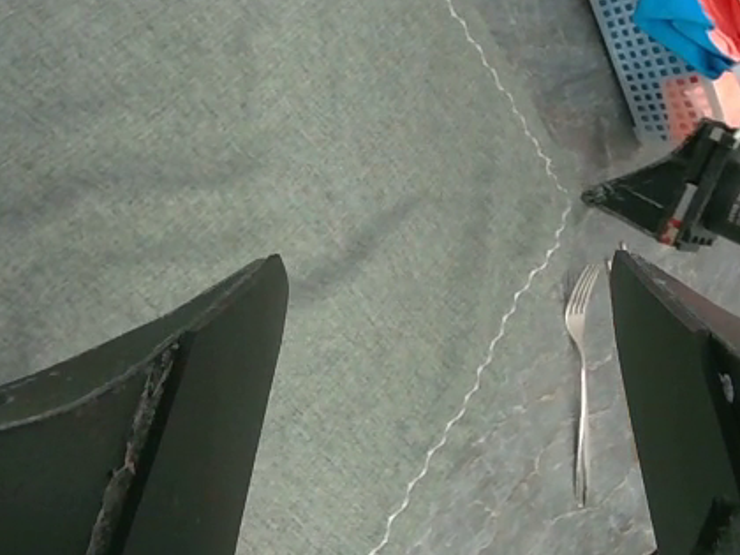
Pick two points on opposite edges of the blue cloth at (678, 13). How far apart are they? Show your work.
True size ≈ 4.6 cm
Edges: (645, 32), (698, 2)
Size in the image = √((698 - 645)² + (32 - 2)²) = 61 px
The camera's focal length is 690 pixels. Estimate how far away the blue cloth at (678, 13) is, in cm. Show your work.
Distance = focal length × true size / size in the image = 690 × 4.6 / 61 = 52.0 cm
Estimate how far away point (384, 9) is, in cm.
46.8
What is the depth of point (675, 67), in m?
0.589
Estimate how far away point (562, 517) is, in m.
0.534
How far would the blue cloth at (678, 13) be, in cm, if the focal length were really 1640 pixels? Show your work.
Distance = focal length × true size / size in the image = 1640 × 4.6 / 61 = 123.7 cm
